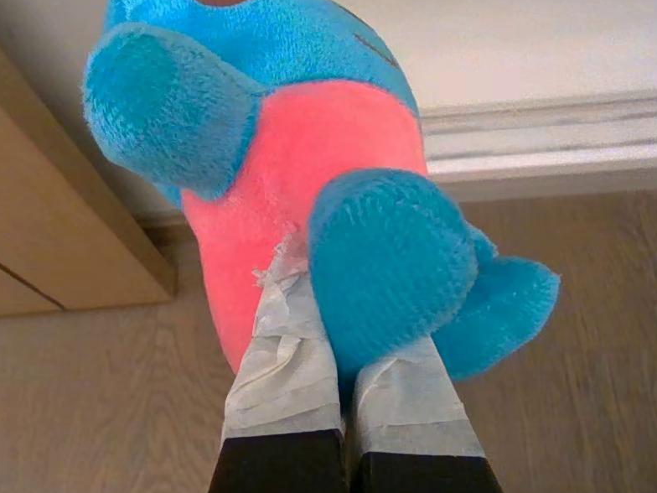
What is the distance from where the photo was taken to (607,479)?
62.2 centimetres

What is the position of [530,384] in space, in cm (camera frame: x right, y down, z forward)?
(24.0, 16.6, 66.8)

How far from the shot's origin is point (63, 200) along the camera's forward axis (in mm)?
464

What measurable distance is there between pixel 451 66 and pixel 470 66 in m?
0.026

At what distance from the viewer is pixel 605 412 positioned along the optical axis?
0.652m

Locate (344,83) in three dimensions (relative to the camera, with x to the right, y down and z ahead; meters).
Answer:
(0.004, -0.041, 0.141)

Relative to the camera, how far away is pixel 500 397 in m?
0.662

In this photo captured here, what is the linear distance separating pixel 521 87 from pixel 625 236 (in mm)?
237

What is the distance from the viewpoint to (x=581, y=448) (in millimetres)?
636

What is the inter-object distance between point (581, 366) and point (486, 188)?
25.3 centimetres

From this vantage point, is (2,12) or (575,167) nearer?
(2,12)

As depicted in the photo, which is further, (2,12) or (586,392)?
(586,392)

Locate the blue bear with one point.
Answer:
(278, 133)

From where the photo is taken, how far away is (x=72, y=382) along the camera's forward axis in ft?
2.234

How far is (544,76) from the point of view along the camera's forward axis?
0.762 meters

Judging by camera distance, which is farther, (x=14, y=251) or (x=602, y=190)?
(x=602, y=190)

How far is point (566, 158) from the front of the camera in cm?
72.1

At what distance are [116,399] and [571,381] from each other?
56.3 cm
